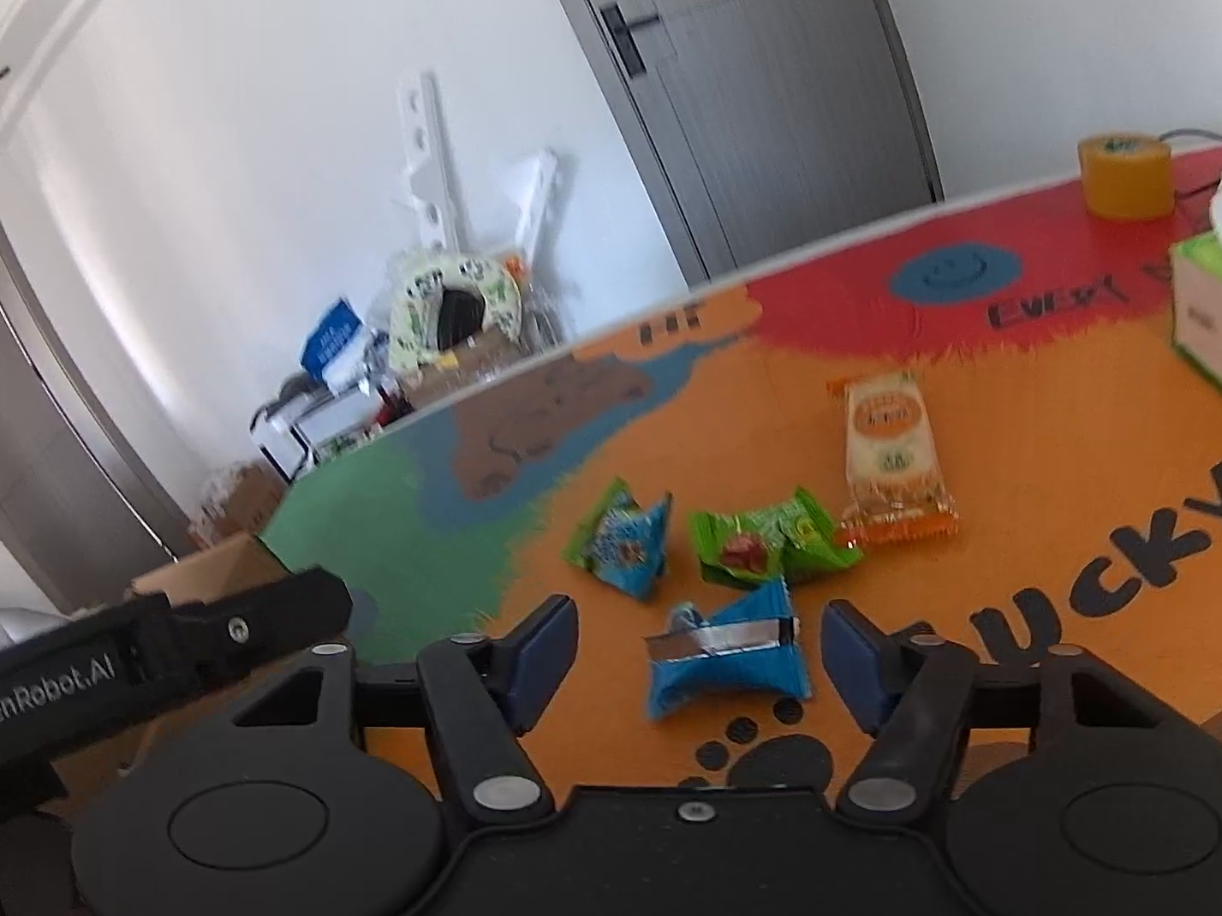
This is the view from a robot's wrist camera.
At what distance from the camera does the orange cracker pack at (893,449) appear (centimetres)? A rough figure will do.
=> 25cm.
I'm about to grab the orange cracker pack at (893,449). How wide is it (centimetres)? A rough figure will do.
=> 4cm.
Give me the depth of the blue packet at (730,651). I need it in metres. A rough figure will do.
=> 0.21m.
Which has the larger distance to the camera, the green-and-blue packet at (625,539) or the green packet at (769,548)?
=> The green-and-blue packet.
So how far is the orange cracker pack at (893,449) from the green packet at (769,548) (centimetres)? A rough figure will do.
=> 7cm.
